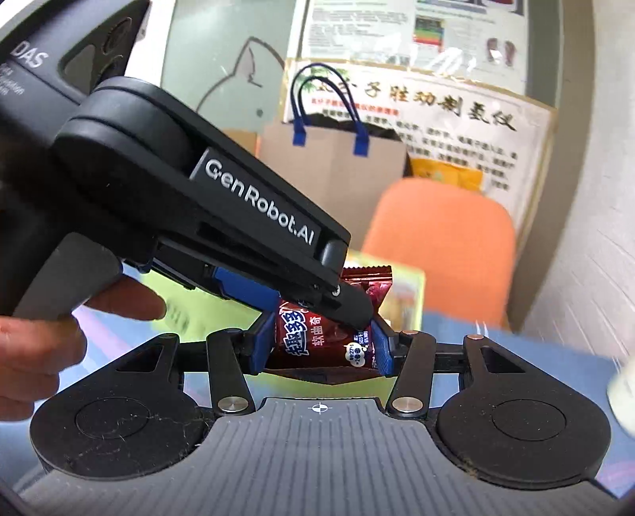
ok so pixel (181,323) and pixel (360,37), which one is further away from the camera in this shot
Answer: pixel (360,37)
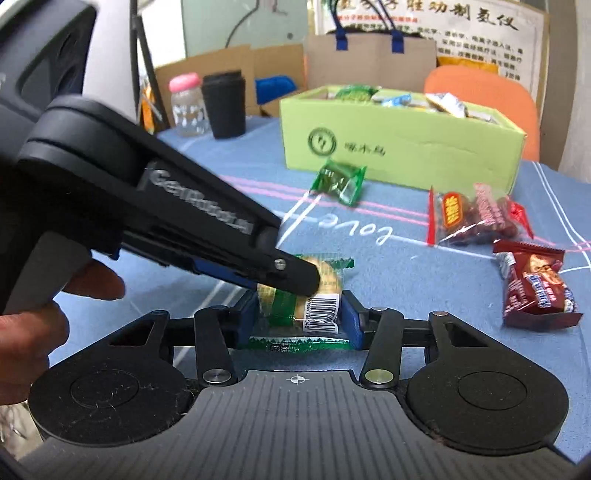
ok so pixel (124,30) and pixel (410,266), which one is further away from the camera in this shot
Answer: pixel (124,30)
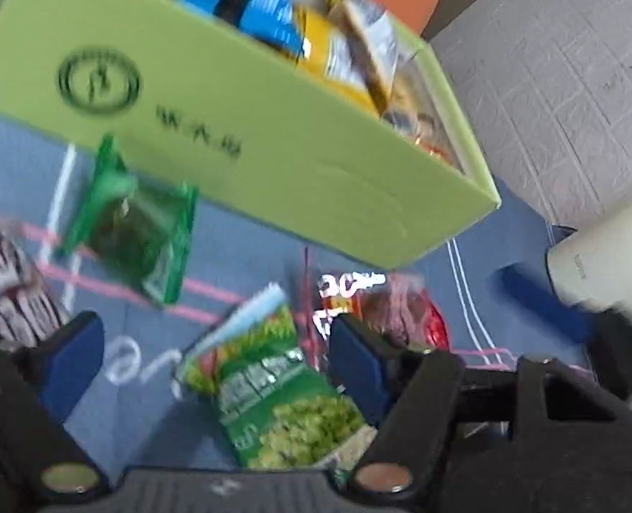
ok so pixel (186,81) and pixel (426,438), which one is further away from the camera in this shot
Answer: pixel (186,81)
